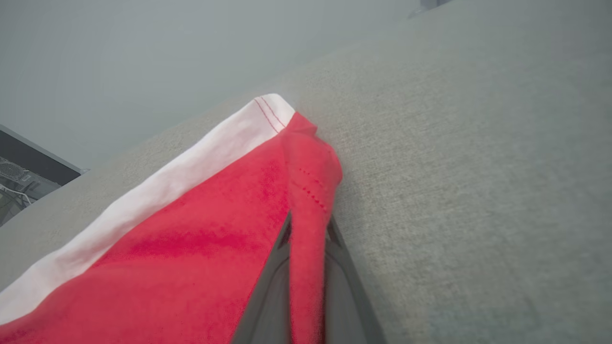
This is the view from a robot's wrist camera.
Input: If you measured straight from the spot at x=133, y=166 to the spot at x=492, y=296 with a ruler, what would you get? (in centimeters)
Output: 31.8cm.
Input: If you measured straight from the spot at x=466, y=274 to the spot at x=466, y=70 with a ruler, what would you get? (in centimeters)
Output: 11.1cm.
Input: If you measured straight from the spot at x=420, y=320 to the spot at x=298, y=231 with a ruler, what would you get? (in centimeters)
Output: 4.9cm.
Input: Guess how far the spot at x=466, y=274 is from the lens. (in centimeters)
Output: 7.7cm.
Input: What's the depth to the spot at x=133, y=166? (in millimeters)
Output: 259mm.
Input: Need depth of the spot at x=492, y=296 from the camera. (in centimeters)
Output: 7.1cm.
